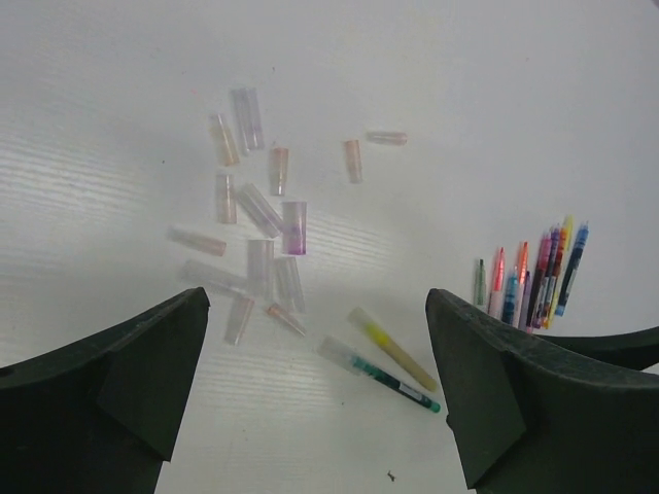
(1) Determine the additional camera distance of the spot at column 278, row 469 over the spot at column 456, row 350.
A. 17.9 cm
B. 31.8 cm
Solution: A.
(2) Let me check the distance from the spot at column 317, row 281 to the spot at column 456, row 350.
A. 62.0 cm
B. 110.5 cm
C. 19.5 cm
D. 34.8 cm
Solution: C.
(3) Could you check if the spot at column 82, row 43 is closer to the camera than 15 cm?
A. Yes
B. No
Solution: B.
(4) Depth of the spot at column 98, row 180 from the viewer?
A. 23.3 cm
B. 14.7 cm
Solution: A.
